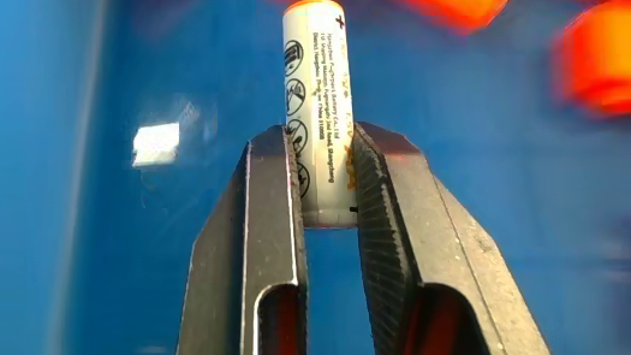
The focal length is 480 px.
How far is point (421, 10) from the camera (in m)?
0.150
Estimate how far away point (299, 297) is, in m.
0.061
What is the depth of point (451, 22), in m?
0.148
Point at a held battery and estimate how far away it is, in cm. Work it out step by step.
Position in the image: (316, 105)
Edge pixels: (287, 114), (352, 112)
Apparent size = sqrt((352 - 287)^2 + (114 - 112)^2) = 65 px
True size ≈ 1.4 cm
Depth = focal length * true size / apparent size = 480 * 1.4 / 65 = 10.3 cm
